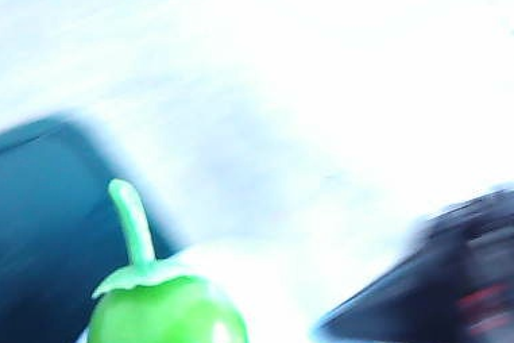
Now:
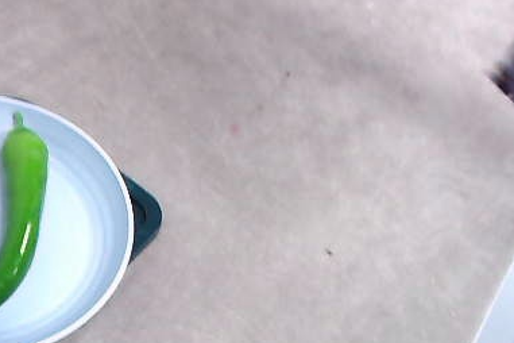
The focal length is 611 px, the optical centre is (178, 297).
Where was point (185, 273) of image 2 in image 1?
out of view
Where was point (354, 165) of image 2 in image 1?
hidden
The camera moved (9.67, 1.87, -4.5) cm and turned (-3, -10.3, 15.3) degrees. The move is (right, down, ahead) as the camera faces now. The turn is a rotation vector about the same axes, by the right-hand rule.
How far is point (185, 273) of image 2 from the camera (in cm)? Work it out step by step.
In image 1: out of view, so can't triangulate
Depth by eye: about 43.8 cm
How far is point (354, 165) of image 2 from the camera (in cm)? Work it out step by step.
In image 1: hidden, so can't triangulate
Depth by eye: about 51.6 cm
